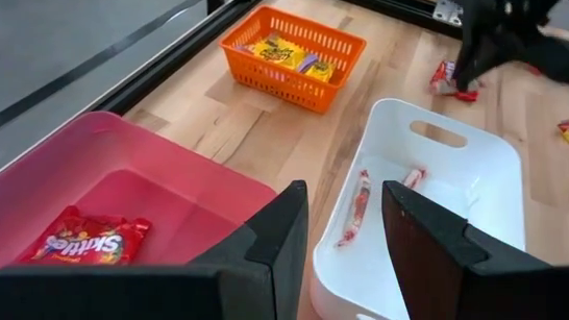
the shiny red candy packet at (x=81, y=240) vertical alignment error from the gripper's centerline, hand camera:
111mm down
the pink bin at (x=105, y=167) lateral displacement from the gripper axis:
206mm left
the shiny red candy packet at (x=81, y=240) left or right of hand:
Left
the white bin at (x=471, y=183) distance (gripper tips):
283mm
the pink bin at (x=105, y=167) depth estimate:
311mm
